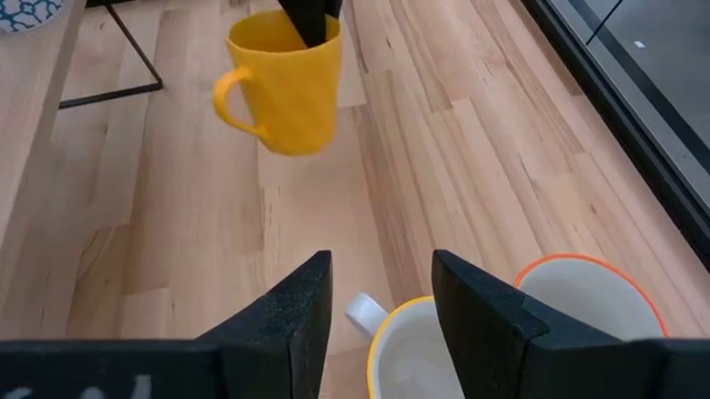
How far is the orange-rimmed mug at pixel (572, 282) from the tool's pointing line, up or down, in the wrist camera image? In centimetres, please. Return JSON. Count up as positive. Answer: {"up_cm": -7.5}
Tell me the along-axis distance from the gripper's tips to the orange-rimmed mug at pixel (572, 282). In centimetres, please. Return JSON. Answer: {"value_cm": 10.3}
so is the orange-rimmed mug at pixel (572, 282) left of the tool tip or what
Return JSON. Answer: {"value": false}
